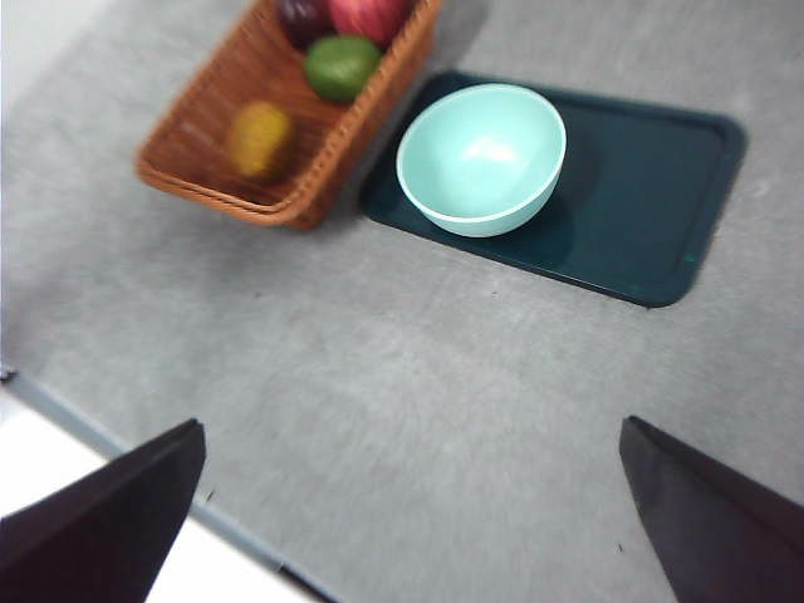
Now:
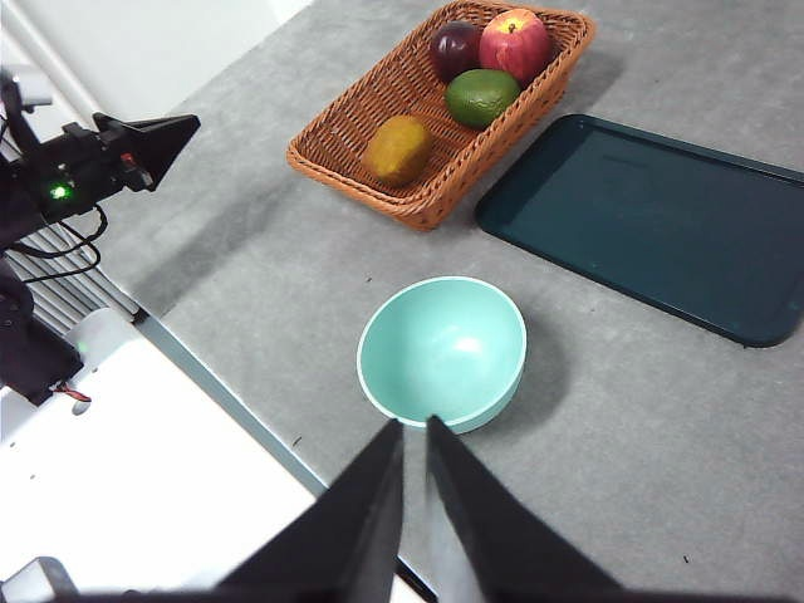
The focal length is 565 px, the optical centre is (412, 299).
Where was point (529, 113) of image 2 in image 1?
[397, 80]
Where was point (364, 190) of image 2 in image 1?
[230, 201]
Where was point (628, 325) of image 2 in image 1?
[533, 304]
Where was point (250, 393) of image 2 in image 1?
hidden
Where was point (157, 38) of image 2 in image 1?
out of view
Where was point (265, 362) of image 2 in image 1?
[160, 410]
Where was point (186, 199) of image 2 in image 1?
[37, 230]
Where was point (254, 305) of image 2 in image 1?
[135, 346]
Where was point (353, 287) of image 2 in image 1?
[242, 306]
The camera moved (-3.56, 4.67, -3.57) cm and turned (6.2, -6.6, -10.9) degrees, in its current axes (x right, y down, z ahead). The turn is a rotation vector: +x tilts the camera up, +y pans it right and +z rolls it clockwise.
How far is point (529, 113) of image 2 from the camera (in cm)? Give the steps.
In image 1: (397, 80)
Lens distortion: small
Corrected for the turn = (397, 80) rotated by (-6.2, 6.6, 10.9) degrees = (496, 153)
Shift in y = 153 - 113 = 40 px
Pixels from centre = 153 - 299 = -146 px
Depth = (focal length * move down - pixels from centre * move ahead) / shift = (565 * 4.67 - (-146) * (-3.57)) / 40 = (2638.55 - 521.22) / 40 = 2117.33 / 40 = 52.9 cm
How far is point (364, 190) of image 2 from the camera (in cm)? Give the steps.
In image 1: (230, 201)
Lens distortion: small
Corrected for the turn = (230, 201) rotated by (-6.2, 6.6, 10.9) degrees = (316, 240)
Shift in y = 240 - 190 = 50 px
Pixels from centre = 240 - 299 = -59 px
Depth = (focal length * move down - pixels from centre * move ahead) / shift = (565 * 4.67 - (-59) * (-3.57)) / 50 = (2638.55 - 210.63) / 50 = 2427.92 / 50 = 48.6 cm
